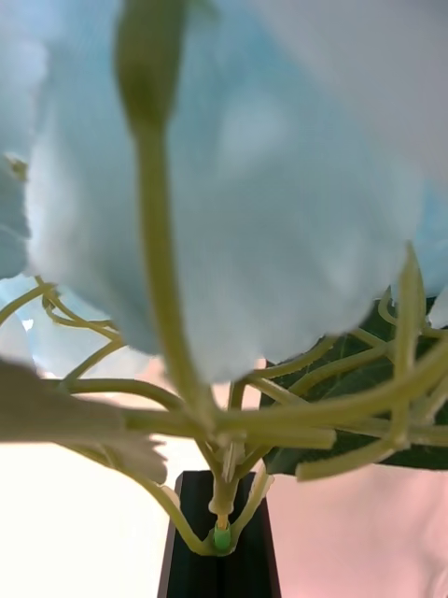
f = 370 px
**Question:** Is pixel column 50, row 554 less than 40cm away from where the picture was taken? Answer yes or no.
**Answer:** yes

**Question:** Pixel column 151, row 509 is how far from the camera?
**Answer:** 17.3cm

**Question:** Camera-to-pixel column 81, row 533 range?
**Answer:** 17.0cm

**Question:** depth of pixel column 334, row 548
**Answer:** 18.2cm

**Question:** Distance, pixel column 151, row 509 to pixel column 81, row 533?
**Answer:** 3.4cm

**Question:** Give me the depth of pixel column 70, row 460.
**Answer:** 16.8cm

